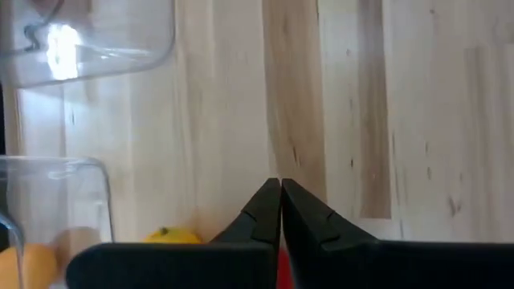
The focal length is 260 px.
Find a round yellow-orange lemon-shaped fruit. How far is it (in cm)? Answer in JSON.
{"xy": [169, 235], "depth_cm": 19.4}
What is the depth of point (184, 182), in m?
0.231
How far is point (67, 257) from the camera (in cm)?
27.7
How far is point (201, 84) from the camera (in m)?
0.224
